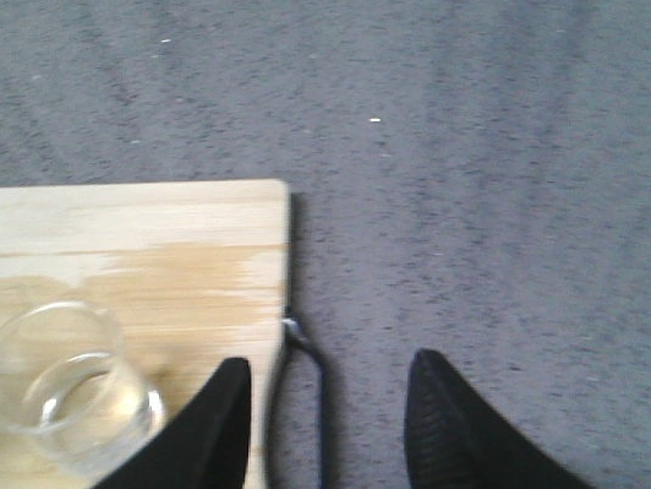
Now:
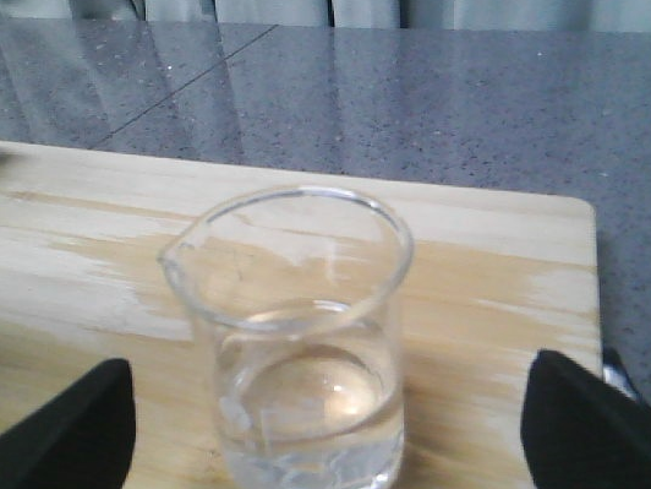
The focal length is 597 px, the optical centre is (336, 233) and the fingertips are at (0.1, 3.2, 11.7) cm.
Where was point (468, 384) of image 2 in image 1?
[202, 360]
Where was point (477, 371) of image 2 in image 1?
[208, 349]
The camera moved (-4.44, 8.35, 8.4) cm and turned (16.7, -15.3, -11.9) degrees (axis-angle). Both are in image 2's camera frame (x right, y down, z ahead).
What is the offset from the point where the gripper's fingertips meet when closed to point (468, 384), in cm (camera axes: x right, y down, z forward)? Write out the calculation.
Same point in image 1: (202, 360)
Lens distortion: small
Corrected for the turn = (202, 360) rotated by (-16.7, 15.3, 11.9) degrees = (314, 535)
Shift in x = 314 - 468 = -154 px
Pixels from centre = 314 - 336 = -22 px
Depth = (focal length * move right - pixels from centre * move ahead) / shift = (597 * (-4.44) - (-22) * 8.4) / (-154) = (-2650.68 - (-184.8)) / (-154) = -2465.88 / (-154) = 16.0 cm
Right of the camera = (x - centre x) * depth / focal length = (468 - 336) * 16.0 / 597 = 3.5 cm
Down from the camera = (y - centre y) * depth / focal length = (384 - 233) * 16.0 / 597 = 4.0 cm
From the fingertips = (right, down, depth) - fingertips = (3.5, 4.0, 16.0) - (0.1, 3.2, 11.7) = (3.4, 0.8, 4.3) cm
Is that point where the fingertips would close? no
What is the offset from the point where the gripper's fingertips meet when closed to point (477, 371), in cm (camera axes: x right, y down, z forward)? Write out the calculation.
Same point in image 1: (208, 349)
Lens distortion: small
Corrected for the turn = (208, 349) rotated by (-16.7, 15.3, 11.9) degrees = (323, 524)
Shift in x = 323 - 477 = -154 px
Pixels from centre = 323 - 336 = -13 px
Depth = (focal length * move right - pixels from centre * move ahead) / shift = (597 * (-4.44) - (-13) * 8.4) / (-154) = (-2650.68 - (-109.2)) / (-154) = -2541.48 / (-154) = 16.5 cm
Right of the camera = (x - centre x) * depth / focal length = (477 - 336) * 16.5 / 597 = 3.9 cm
Down from the camera = (y - centre y) * depth / focal length = (371 - 233) * 16.5 / 597 = 3.8 cm
From the fingertips = (right, down, depth) - fingertips = (3.9, 3.8, 16.5) - (0.1, 3.2, 11.7) = (3.8, 0.6, 4.8) cm
Is that point where the fingertips would close? no
